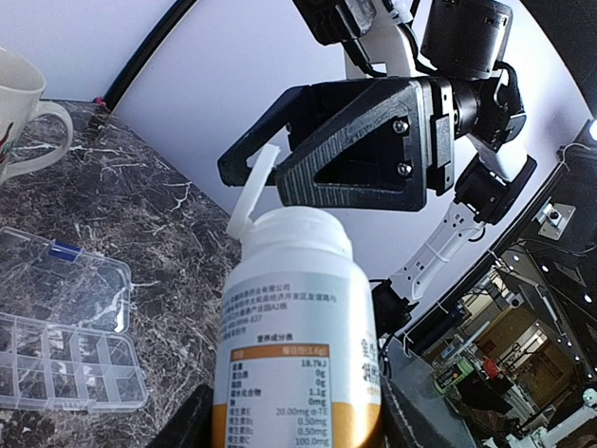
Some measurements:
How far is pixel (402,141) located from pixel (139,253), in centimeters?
Somewhere around 33.5 cm.
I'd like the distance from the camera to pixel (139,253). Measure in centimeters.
Looks like 36.4 cm.
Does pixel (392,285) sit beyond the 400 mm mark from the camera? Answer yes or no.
yes
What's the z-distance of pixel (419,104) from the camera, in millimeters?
Pixel (419,104) sits about 136 mm away.
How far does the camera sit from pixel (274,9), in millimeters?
Roughly 650 mm from the viewpoint.
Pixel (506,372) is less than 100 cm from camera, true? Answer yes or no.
no
